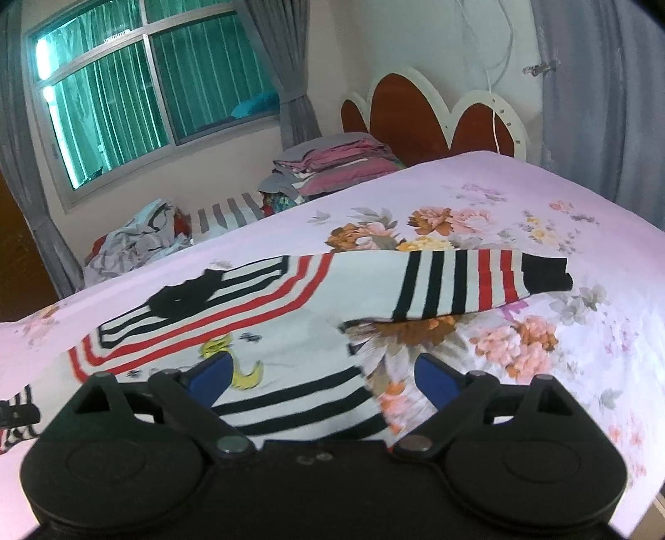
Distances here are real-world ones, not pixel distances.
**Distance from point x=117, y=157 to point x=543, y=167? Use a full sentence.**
A straight line from point x=543, y=167 to point x=117, y=157 would be 90.7 in long.

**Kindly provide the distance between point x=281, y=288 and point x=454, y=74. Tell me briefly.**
The distance from point x=281, y=288 to point x=454, y=74 is 47.1 in.

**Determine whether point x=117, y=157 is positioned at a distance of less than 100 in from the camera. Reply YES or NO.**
YES.

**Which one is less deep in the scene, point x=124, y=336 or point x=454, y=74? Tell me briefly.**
Depth-wise, of point x=124, y=336 and point x=454, y=74, the nearer is point x=124, y=336.

